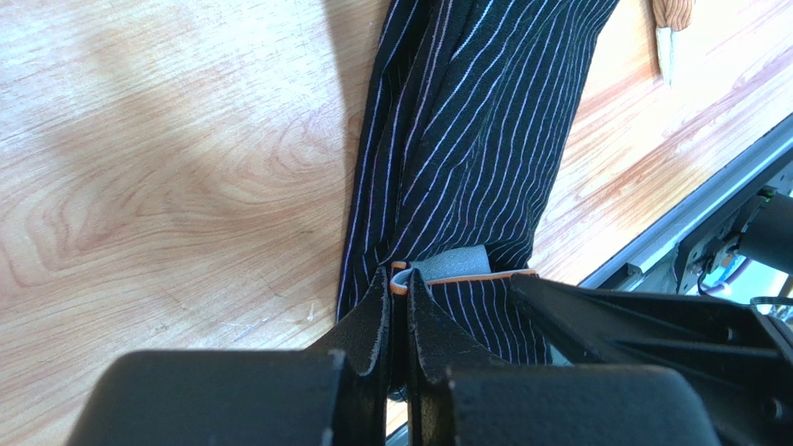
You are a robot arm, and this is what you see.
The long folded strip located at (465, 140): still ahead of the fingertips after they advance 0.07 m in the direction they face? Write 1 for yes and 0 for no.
0
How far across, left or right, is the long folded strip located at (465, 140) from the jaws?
right 0.02 m
